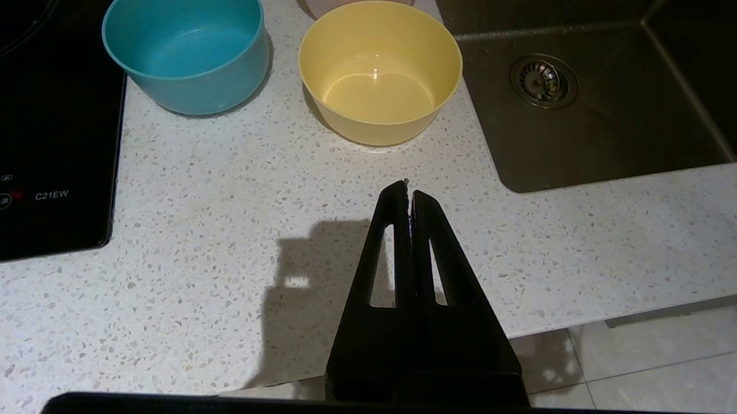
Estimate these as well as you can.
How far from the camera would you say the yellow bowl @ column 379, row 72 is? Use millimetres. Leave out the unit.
335
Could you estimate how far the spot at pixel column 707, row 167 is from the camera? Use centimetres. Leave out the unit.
31.4
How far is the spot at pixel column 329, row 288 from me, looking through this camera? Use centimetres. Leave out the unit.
26.1
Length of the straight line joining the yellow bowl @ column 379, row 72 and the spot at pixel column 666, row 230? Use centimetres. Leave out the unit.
26.5
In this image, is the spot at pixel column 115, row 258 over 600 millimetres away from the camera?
No.
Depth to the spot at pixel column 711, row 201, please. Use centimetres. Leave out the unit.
29.9
